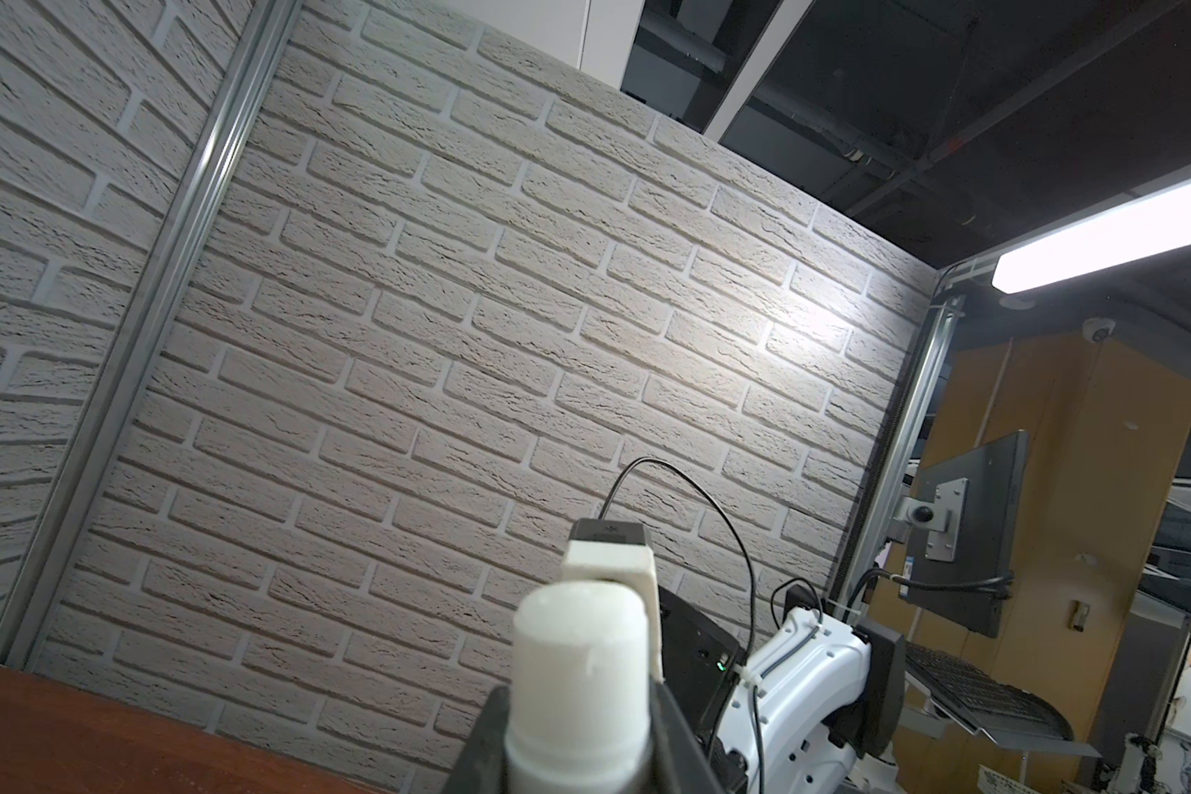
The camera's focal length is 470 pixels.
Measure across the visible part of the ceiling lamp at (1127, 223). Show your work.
Real span ~ 5.7 cm
Edges: (1121, 204), (1140, 258)
Span in pixels = sqrt((1140 - 1121)**2 + (258 - 204)**2) = 57 px
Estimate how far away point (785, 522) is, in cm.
72.3
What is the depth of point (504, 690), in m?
0.091
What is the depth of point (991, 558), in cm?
56.3
